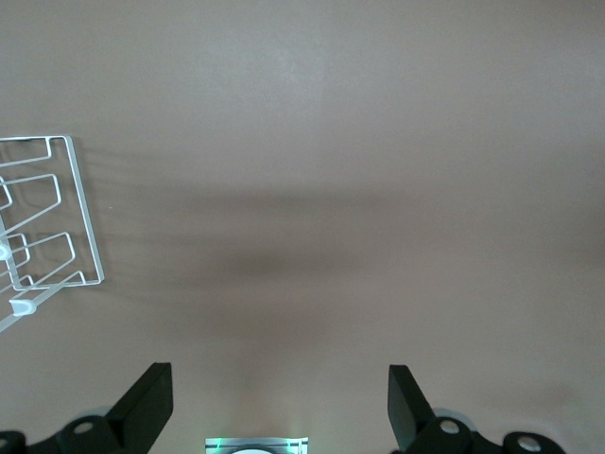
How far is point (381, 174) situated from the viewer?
561 mm

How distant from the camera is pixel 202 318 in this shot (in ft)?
2.02

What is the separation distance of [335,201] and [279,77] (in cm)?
19.8

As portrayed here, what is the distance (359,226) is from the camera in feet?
1.91

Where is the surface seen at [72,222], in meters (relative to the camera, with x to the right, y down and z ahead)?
(-0.359, -0.013, 0.560)

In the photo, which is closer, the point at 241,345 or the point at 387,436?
the point at 241,345

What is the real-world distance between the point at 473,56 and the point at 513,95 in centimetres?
8.6

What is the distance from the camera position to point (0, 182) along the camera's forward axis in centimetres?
53.4

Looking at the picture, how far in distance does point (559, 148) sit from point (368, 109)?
307mm

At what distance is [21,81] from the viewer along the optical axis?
50.1 cm

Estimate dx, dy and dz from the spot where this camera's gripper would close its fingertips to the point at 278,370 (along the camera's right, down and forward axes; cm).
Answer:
(-3.8, 18.6, 48.8)

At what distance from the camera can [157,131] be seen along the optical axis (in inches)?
20.79

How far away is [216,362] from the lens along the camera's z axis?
0.64 metres

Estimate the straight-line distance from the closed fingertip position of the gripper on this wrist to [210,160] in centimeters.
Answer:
43.4

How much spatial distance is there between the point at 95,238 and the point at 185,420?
0.37 metres

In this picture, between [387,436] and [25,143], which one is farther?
[387,436]

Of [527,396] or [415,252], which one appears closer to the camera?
[415,252]

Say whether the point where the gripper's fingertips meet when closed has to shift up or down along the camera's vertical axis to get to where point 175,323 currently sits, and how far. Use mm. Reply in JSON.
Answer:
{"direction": "down", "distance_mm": 95}

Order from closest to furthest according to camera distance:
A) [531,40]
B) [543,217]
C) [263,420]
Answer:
[531,40] < [543,217] < [263,420]

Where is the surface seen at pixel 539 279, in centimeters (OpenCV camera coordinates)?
(40.3, 8.3, 62.6)

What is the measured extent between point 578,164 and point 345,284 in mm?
413

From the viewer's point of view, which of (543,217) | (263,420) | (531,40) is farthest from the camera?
(263,420)

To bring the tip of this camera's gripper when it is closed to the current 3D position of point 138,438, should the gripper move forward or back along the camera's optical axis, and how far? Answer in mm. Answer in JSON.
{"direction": "back", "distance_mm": 44}

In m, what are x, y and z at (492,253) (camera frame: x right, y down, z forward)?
(0.311, 0.038, 0.608)

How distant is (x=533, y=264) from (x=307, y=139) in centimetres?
43.6

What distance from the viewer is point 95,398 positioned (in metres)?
0.65

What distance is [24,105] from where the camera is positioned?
0.51m
